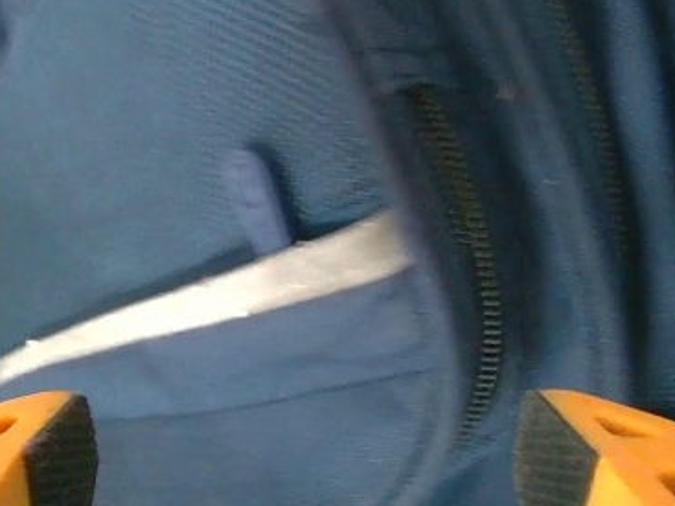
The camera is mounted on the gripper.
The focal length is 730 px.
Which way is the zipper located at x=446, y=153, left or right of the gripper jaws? right
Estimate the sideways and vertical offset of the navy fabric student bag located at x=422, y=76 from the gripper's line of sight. 1.8 centimetres to the right; 3.2 centimetres up
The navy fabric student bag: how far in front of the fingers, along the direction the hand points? 4.3 centimetres
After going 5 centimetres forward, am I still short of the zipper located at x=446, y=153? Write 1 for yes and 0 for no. 0
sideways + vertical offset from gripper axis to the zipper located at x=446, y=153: 2.2 centimetres to the right; 2.1 centimetres up
